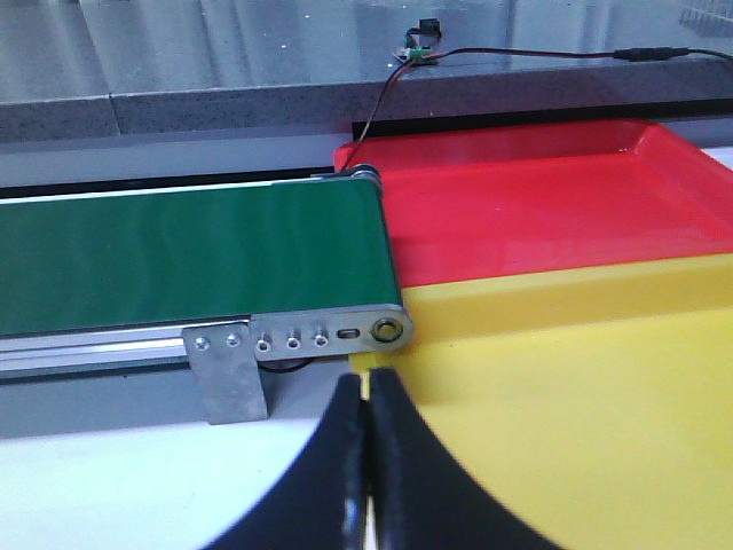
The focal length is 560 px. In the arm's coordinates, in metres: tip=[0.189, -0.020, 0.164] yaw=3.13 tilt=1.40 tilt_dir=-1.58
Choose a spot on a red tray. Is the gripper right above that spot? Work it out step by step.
Red tray: at (550, 195)
Where the gripper would land: below the picture
Offset right in the picture ≈ 0.159 m
Offset up in the picture ≈ 0.395 m
Picture right, in the arm's axes = (cos(yaw), sin(yaw)) = (cos(3.13), sin(3.13)) = (-1.000, 0.012)
Picture up, in the arm's axes = (-sin(yaw), cos(yaw)) = (-0.012, -1.000)
Move = offset right × picture right + offset up × picture up = 0.159 × (-1.000, 0.012) + 0.395 × (-0.012, -1.000) = (-0.164, -0.393) m
New position = tip + move = (0.189, -0.020) + (-0.164, -0.393) = (0.025, -0.413) m
Distance to move = √((-0.164)² + (-0.393)²) = 0.426 m
Lined up (within 0.02 m)? 0.426 ≥ 0.02, so no
